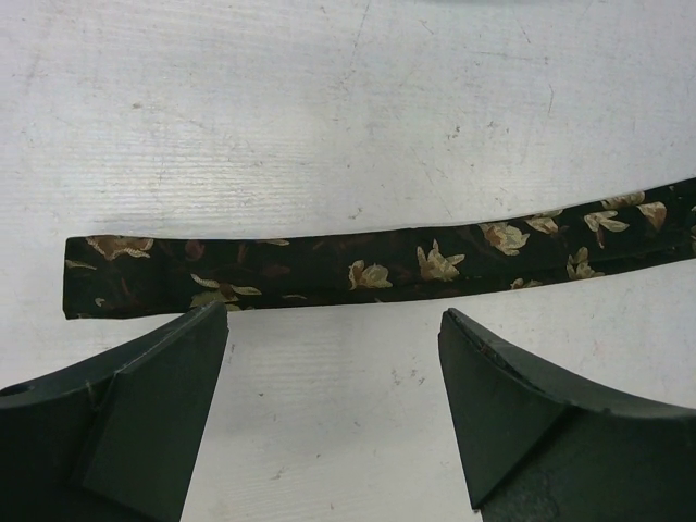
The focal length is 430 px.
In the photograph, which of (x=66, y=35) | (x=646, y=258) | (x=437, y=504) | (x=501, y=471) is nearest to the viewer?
(x=501, y=471)

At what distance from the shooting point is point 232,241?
0.229m

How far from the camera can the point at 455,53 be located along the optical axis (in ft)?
0.835

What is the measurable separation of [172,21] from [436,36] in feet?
0.483

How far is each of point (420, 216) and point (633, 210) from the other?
6.08 inches

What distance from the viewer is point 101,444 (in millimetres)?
75

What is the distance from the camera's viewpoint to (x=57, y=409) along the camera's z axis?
6.4cm

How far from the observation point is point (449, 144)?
25.7 centimetres

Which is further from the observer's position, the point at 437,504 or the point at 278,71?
the point at 437,504

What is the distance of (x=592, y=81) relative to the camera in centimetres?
27.9

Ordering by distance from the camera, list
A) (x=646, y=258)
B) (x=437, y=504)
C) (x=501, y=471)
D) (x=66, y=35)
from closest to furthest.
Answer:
1. (x=501, y=471)
2. (x=66, y=35)
3. (x=437, y=504)
4. (x=646, y=258)

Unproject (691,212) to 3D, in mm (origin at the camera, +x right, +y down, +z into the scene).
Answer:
(244, -38, 298)

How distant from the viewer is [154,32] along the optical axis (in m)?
0.214

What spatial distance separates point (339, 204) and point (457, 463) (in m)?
0.179

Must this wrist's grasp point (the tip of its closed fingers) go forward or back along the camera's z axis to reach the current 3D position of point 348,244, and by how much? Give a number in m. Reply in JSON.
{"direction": "forward", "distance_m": 0.093}

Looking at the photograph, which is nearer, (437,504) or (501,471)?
(501,471)

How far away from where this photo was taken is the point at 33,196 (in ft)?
0.673

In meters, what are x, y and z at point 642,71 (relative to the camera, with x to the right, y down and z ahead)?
(0.203, -0.133, 0.288)

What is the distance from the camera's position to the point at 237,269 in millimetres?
230

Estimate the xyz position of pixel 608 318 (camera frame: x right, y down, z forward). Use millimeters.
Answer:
(181, 36, 292)

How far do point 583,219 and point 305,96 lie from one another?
19.2 cm

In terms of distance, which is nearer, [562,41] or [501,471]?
[501,471]

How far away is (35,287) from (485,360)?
0.215m

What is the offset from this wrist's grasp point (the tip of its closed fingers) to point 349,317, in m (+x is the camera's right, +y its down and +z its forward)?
(0.007, 0.012, 0.098)

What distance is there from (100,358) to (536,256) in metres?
0.246

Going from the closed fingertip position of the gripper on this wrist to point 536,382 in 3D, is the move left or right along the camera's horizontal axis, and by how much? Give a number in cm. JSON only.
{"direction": "right", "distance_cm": 4.2}

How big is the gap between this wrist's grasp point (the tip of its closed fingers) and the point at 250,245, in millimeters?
98
